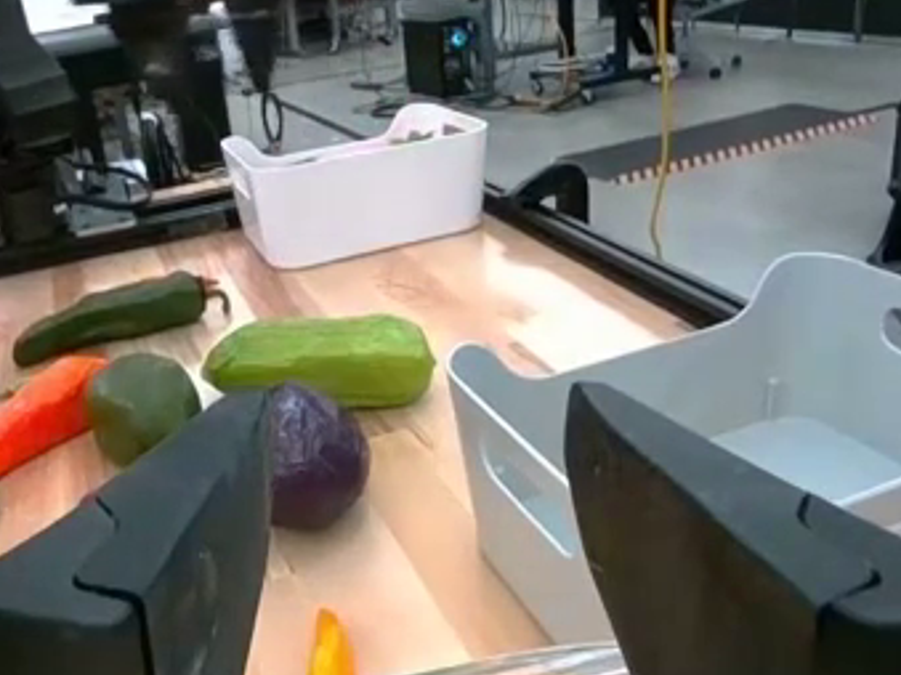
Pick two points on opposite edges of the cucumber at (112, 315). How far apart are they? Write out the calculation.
Real span: about 13.1 cm
Edge pixels: (17, 341), (215, 289)
Span in the image = sqrt((215 - 17)^2 + (341 - 289)^2) = 205 px
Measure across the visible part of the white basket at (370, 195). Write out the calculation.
Real span: about 8.8 cm
Edge pixels: (355, 142), (375, 251)
Span in the image = sqrt((375 - 355)^2 + (251 - 142)^2) = 111 px
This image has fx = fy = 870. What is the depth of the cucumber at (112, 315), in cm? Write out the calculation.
Depth = focal length * real span / span in the image = 870 * 13.1 / 205 = 55.6 cm
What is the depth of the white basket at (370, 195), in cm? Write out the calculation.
Depth = focal length * real span / span in the image = 870 * 8.8 / 111 = 69.0 cm
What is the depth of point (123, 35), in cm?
51.0
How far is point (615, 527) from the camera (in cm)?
9.0
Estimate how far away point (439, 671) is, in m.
0.285
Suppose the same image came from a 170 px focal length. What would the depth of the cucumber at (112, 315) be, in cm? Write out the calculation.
Depth = focal length * real span / span in the image = 170 * 13.1 / 205 = 10.9 cm
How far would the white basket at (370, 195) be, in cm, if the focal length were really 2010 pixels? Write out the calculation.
Depth = focal length * real span / span in the image = 2010 * 8.8 / 111 = 159.4 cm
